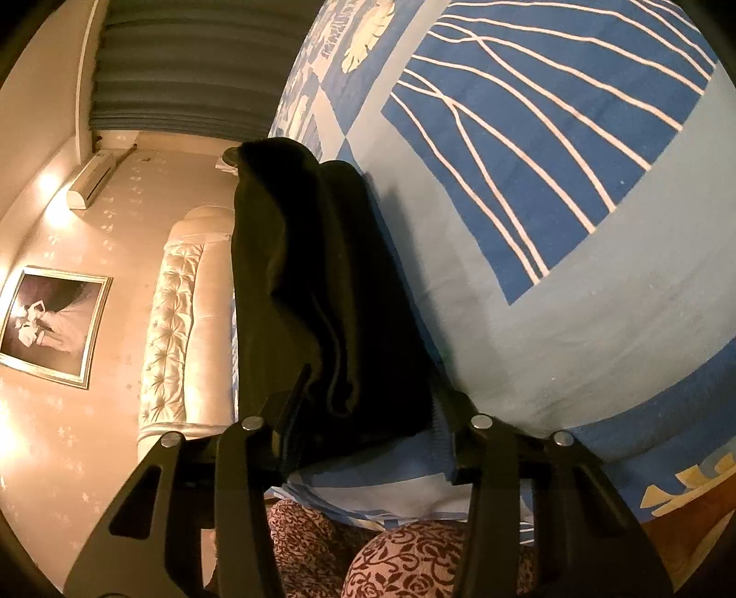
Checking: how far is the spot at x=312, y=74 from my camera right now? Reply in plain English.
The scene depth at the spot at x=312, y=74 is 448 mm.
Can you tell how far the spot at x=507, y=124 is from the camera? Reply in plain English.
In this image, the depth of the spot at x=507, y=124 is roughly 81 mm.
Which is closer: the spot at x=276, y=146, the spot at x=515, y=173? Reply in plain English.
For the spot at x=276, y=146 versus the spot at x=515, y=173, closer to the camera is the spot at x=515, y=173.
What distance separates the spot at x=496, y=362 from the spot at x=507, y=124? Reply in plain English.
The direct distance between the spot at x=496, y=362 and the spot at x=507, y=124 works out to 87 mm.
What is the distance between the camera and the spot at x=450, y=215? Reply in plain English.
From the viewpoint of this photo, the spot at x=450, y=215 is 111 mm away.
